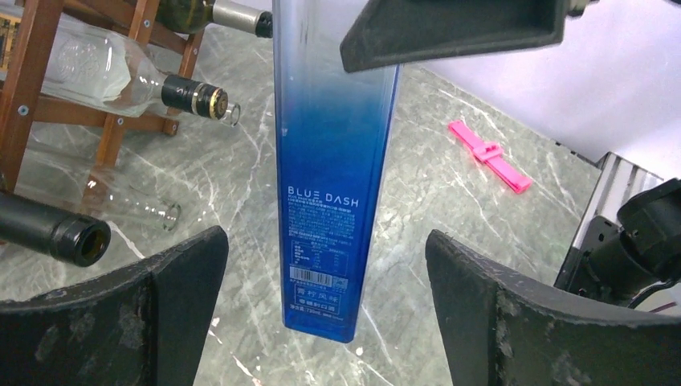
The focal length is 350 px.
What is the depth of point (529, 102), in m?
0.66
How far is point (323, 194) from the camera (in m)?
0.20
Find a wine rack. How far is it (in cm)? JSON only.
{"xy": [26, 106], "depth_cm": 25.7}
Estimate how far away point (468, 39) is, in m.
0.13
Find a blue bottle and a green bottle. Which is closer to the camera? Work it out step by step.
Blue bottle: pixel (334, 104), depth ≈ 16.8 cm
Green bottle: pixel (185, 16), depth ≈ 39.7 cm
Comparison: 16.8 < 39.7
Answer: blue bottle
